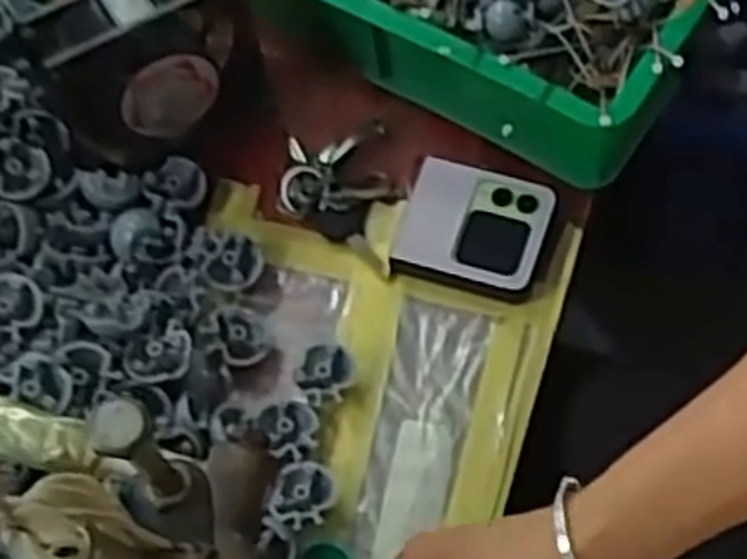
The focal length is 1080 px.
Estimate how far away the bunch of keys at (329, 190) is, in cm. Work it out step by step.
Edges: (277, 193), (400, 193)
True span across the line of sight ≈ 7.7 cm
Span in the image = 400 - 277 = 123 px
Distance from the camera = focal length × true span / span in the image = 1080 × 7.7 / 123 = 67.6 cm
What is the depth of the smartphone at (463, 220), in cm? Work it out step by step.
Edges: (400, 212), (544, 248)
True span across the line of sight ≈ 8.9 cm
Span in the image = √((544 - 400)² + (248 - 212)²) = 148 px
Distance from the camera = focal length × true span / span in the image = 1080 × 8.9 / 148 = 64.9 cm
